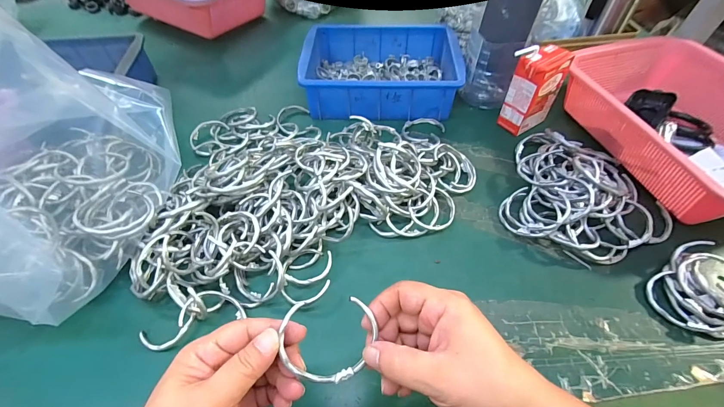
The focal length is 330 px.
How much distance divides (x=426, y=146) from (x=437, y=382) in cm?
33.1

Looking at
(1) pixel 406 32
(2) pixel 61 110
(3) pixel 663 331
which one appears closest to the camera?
(3) pixel 663 331

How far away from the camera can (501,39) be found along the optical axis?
1.614 feet

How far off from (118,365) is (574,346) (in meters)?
0.432

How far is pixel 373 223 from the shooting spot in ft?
1.322

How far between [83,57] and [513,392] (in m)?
0.771

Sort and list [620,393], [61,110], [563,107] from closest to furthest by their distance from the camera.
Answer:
[620,393] < [61,110] < [563,107]

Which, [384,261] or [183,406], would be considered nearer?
[183,406]

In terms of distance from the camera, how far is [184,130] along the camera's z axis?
49.8cm

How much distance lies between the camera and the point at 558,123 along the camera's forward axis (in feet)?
1.703

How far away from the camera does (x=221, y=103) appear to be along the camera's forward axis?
1.859 ft

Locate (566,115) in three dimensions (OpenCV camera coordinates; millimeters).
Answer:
(320, -137, 519)

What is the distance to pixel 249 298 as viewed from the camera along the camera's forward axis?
13.67 inches

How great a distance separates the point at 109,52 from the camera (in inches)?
22.48

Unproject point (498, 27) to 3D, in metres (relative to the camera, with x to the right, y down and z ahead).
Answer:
(0.201, -0.260, 0.487)

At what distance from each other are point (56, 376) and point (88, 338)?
3.6 cm

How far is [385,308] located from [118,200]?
32.5 centimetres

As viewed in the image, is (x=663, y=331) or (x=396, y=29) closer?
(x=663, y=331)

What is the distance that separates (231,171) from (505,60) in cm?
42.6

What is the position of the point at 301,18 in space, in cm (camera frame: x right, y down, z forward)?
(-13.5, -41.1, 73.6)

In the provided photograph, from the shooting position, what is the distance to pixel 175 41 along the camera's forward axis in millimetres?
685

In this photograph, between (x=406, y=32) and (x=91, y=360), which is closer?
(x=91, y=360)

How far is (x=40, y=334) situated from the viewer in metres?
0.325
